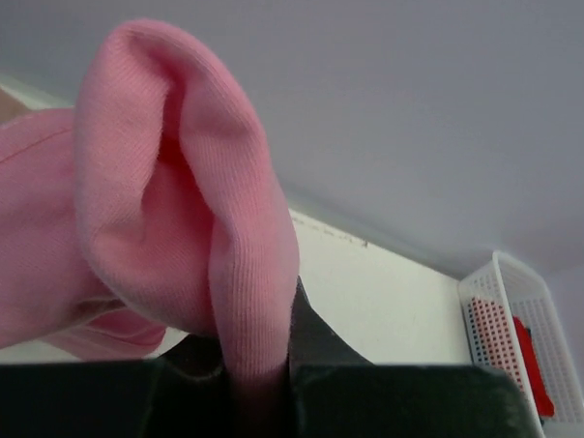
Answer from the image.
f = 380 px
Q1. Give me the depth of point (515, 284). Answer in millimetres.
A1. 858

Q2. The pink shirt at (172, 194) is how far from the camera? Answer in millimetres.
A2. 102

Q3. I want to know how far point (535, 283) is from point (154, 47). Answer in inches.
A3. 39

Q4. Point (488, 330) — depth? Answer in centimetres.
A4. 70

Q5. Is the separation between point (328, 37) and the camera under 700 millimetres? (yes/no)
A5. yes

